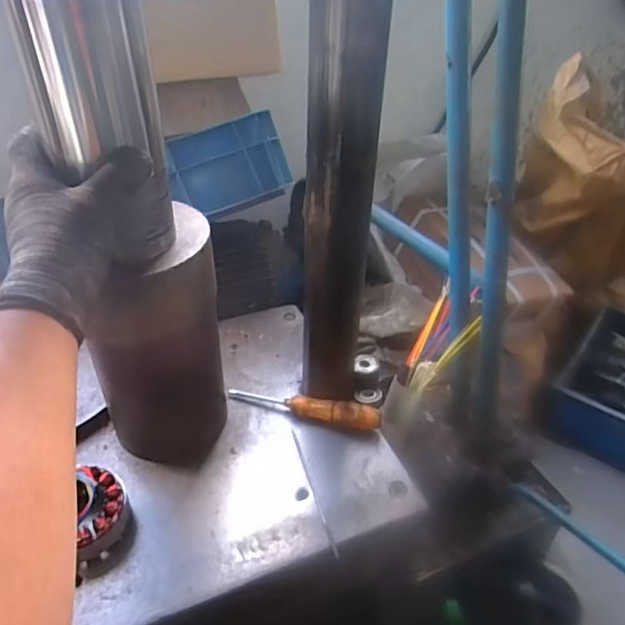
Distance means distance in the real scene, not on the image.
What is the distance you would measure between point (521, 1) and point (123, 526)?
0.606 metres

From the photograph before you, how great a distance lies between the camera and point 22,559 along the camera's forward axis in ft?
0.677

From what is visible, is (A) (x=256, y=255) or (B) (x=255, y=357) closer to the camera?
(B) (x=255, y=357)

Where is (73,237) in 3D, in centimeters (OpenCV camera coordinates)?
(-15.9, -5.0, 34.0)

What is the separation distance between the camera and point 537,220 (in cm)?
113.5

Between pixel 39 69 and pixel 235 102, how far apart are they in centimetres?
45.6

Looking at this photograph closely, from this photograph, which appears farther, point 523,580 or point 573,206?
point 573,206

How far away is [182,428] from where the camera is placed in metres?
0.556

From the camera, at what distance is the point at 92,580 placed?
0.471 m

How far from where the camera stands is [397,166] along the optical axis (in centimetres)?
112.3

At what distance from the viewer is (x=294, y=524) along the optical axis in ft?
1.700

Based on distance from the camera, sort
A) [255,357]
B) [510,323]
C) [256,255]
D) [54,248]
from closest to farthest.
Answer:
1. [54,248]
2. [255,357]
3. [256,255]
4. [510,323]

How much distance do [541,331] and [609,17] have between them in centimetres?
73.5

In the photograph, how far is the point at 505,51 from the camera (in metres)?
0.460

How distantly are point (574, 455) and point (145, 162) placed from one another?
3.493 ft

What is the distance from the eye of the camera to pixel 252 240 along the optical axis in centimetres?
91.8

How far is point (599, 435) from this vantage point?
1056 millimetres

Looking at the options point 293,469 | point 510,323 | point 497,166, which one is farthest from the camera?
point 510,323

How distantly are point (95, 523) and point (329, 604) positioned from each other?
41.9 centimetres

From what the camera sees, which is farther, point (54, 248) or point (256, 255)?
point (256, 255)

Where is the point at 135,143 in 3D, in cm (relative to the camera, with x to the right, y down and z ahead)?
(-13.5, -12.9, 39.0)

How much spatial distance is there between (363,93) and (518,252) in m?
0.793

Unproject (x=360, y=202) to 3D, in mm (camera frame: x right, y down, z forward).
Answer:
(45, -103, 477)
